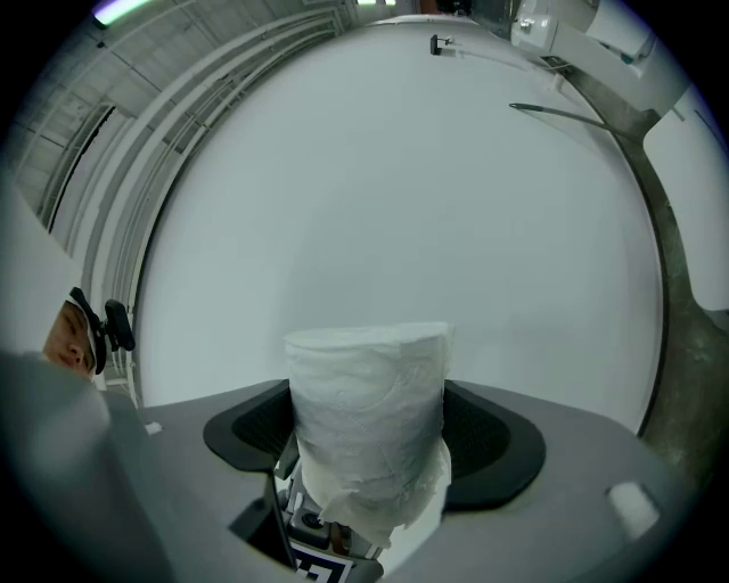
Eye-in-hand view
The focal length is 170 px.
### I'd like the distance from the camera to the surface at (322, 429). Round it.
0.08m

### How much is the distance from the full white toilet paper roll at (368, 421) to the surface at (433, 424)? Round it.
0.04m

### Find the depth of the full white toilet paper roll at (368, 421). Round it.
0.07m

### What distance is the surface at (346, 446) from the camera at? Round it.
0.07m

